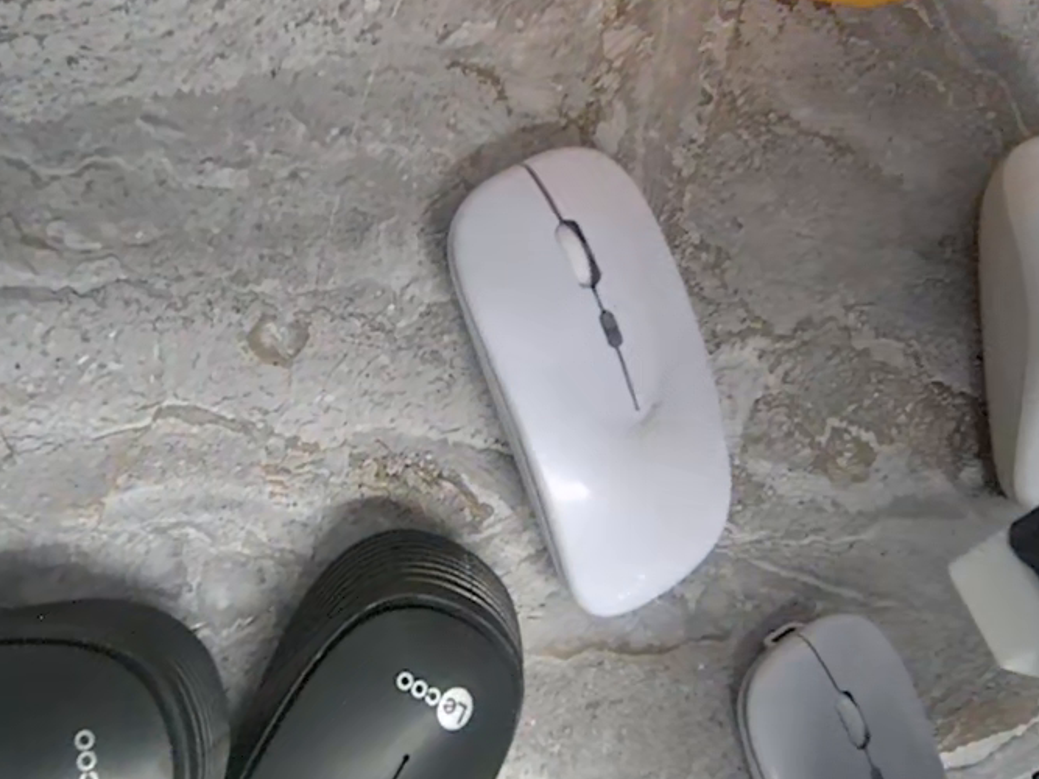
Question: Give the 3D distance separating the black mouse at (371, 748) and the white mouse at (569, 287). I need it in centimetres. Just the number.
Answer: 11.0

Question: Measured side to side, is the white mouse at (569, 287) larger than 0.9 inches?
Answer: yes

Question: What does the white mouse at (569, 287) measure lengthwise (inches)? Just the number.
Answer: 4.1

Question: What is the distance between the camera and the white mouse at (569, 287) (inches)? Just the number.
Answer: 9.7

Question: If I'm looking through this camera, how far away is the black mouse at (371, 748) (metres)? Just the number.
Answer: 0.230

